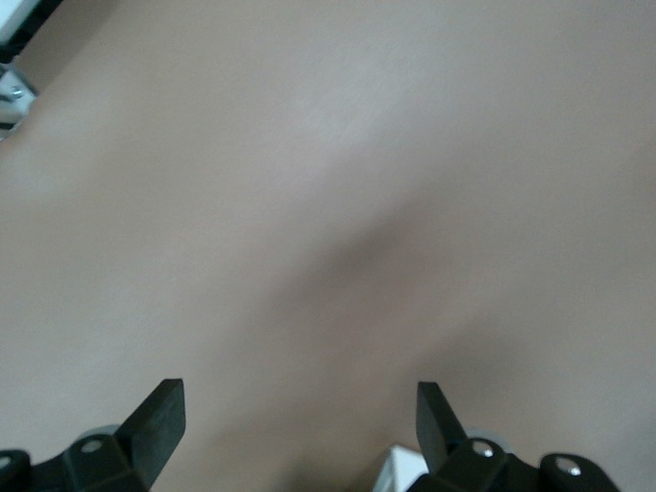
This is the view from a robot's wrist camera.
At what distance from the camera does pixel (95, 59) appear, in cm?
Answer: 40.6cm
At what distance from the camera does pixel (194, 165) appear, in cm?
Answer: 42.4cm
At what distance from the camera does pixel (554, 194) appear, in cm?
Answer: 41.2cm
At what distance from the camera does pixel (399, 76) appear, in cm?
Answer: 39.5cm
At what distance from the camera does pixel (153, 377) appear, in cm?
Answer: 48.3cm
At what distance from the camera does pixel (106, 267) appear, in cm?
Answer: 45.4cm
